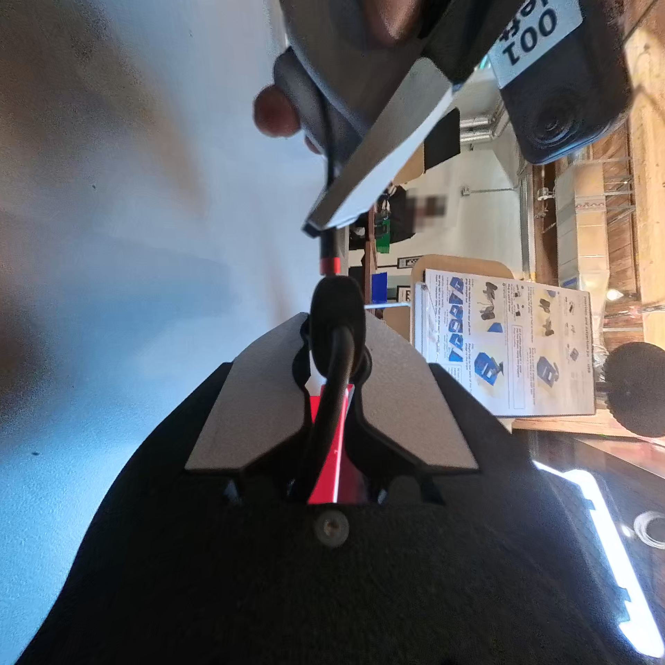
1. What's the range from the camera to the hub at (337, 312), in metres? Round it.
0.08
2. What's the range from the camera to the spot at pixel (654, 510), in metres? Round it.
2.46
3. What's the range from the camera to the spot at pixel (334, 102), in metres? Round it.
0.09
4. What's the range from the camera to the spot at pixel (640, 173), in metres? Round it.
2.57
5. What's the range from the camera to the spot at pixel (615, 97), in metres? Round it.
0.13
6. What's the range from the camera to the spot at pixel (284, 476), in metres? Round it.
0.07
